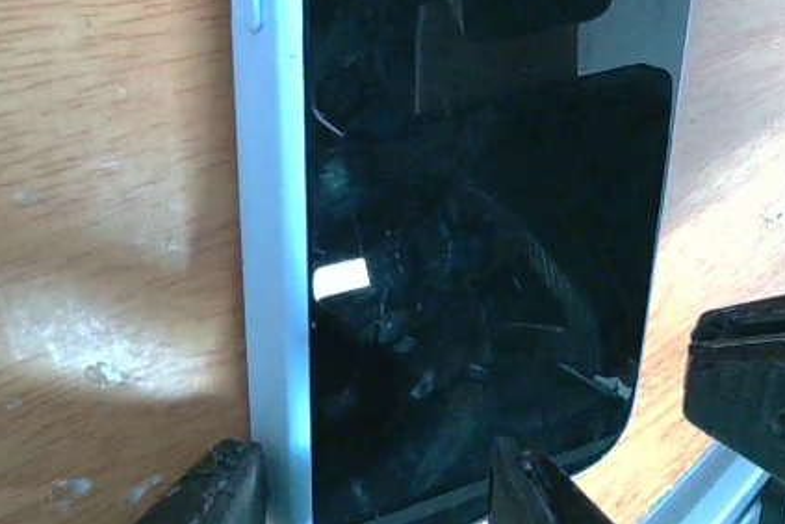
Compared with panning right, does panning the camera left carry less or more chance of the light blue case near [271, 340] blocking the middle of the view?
more
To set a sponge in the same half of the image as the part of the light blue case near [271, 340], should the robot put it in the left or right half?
left
